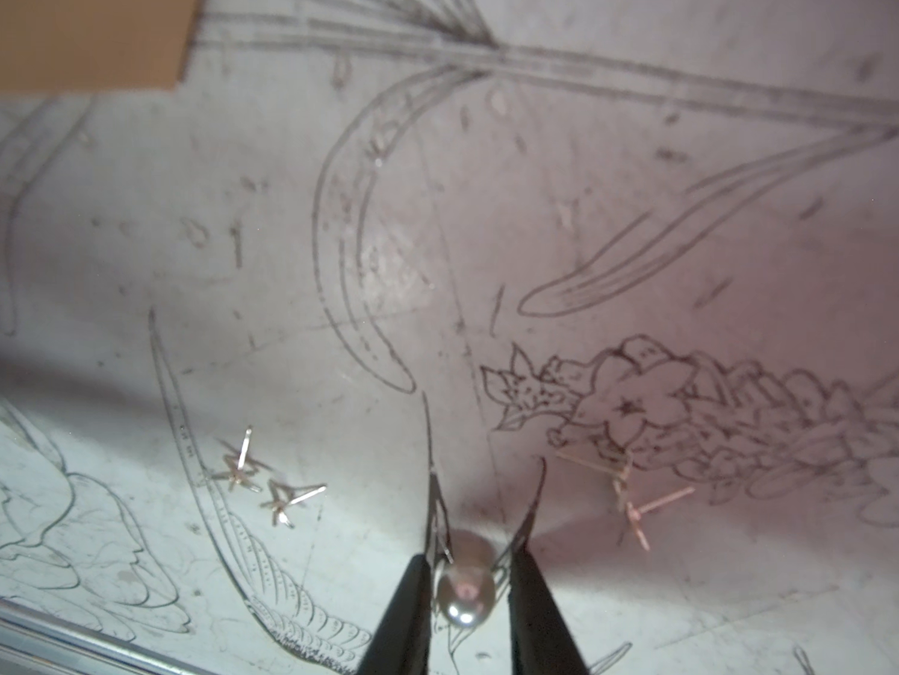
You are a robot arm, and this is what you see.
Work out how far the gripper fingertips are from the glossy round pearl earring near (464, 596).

approx. 4 millimeters

